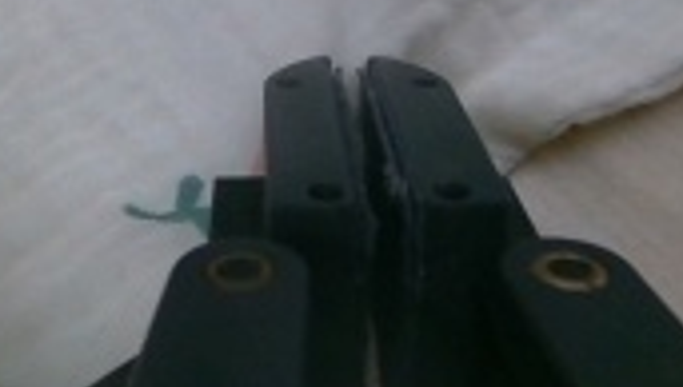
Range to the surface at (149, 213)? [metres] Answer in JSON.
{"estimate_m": 0.109}
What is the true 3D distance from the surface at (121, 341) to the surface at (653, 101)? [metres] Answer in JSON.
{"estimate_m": 0.070}
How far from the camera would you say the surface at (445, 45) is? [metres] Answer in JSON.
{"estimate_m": 0.113}
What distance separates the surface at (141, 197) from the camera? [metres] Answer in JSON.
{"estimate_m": 0.111}
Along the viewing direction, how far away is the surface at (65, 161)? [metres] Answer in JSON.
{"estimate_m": 0.115}
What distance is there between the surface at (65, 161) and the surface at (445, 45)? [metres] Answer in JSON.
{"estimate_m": 0.053}
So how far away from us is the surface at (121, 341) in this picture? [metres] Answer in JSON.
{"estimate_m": 0.101}
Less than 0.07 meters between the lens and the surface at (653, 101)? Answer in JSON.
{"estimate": false}
